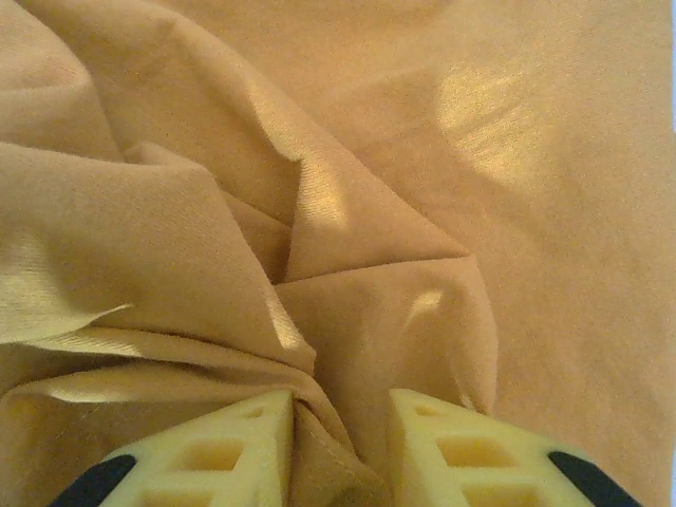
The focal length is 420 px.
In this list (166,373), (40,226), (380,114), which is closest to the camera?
(40,226)

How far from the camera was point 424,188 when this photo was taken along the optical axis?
0.369 ft

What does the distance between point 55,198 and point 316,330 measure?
5.9cm

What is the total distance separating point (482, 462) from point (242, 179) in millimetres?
81

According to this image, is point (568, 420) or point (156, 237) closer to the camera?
point (156, 237)

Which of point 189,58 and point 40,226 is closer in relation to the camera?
point 40,226

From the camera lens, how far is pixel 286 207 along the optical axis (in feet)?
0.345

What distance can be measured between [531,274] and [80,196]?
108 millimetres

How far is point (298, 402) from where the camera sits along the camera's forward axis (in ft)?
0.296

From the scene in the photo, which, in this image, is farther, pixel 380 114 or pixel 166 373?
pixel 380 114

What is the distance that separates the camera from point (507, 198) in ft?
0.373

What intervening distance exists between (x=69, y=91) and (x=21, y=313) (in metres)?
0.049

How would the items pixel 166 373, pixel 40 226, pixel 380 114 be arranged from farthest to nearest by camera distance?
pixel 380 114
pixel 166 373
pixel 40 226

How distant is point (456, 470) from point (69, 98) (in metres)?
0.104

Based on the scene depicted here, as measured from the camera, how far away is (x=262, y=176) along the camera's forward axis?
10.5 centimetres

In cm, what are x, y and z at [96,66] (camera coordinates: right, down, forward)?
(-6.2, -4.9, 10.7)

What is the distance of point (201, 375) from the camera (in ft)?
0.300

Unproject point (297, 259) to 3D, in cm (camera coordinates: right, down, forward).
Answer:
(-0.9, 0.1, 10.1)

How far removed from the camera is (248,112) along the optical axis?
0.331 feet

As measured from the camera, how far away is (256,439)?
2.61 inches

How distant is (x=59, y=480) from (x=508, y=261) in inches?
4.83

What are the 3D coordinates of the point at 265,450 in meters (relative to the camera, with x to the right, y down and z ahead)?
(-0.011, 0.031, 0.065)

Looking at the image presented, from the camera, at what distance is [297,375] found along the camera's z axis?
0.297ft
